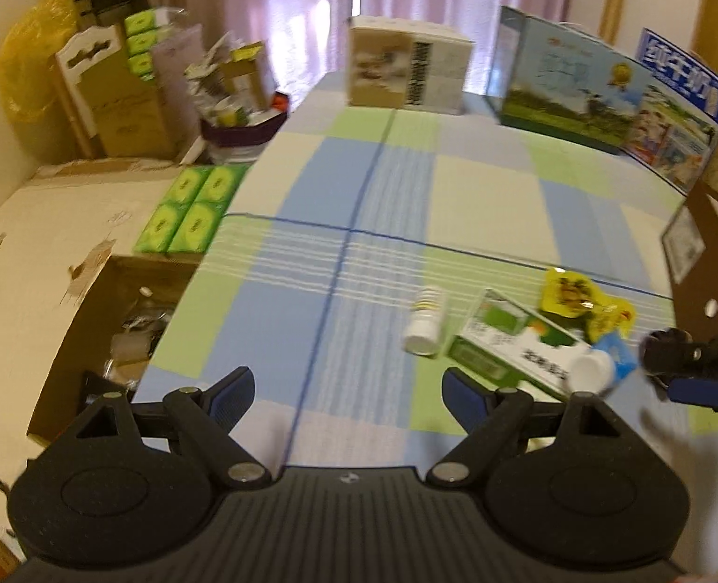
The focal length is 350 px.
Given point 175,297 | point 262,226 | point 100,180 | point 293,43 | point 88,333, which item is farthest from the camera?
point 293,43

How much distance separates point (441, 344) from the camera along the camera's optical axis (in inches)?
10.08

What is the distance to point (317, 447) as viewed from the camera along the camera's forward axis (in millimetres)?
203

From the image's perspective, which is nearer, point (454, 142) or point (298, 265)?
point (298, 265)

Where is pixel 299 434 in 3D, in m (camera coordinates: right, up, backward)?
(-0.038, -0.091, -0.207)

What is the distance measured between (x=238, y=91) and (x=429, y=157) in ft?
2.438

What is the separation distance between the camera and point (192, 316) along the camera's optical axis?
25.6 cm

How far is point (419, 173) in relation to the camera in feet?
1.274

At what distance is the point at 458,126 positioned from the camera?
0.477 m

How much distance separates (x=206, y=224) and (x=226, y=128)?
0.489 m

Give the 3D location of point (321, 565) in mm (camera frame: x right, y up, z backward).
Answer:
(-5, -40, -39)

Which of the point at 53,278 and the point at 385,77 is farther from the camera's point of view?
the point at 53,278

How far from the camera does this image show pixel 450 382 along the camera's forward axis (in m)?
0.131

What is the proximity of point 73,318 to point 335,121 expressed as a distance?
0.488 meters

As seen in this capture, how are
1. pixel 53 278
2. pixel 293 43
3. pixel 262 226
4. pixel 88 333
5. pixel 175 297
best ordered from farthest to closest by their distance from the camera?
pixel 293 43 > pixel 53 278 > pixel 175 297 > pixel 88 333 > pixel 262 226

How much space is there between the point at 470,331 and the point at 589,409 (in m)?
0.149

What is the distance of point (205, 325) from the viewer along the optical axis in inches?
9.89

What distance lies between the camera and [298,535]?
4.5 cm

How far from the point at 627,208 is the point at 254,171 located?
52.4cm

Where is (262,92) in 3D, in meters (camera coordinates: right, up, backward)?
(-0.279, 0.581, -0.876)

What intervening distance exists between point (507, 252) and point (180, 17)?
1.334 m

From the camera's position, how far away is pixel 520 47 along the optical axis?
385 mm

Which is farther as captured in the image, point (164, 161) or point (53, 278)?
point (164, 161)
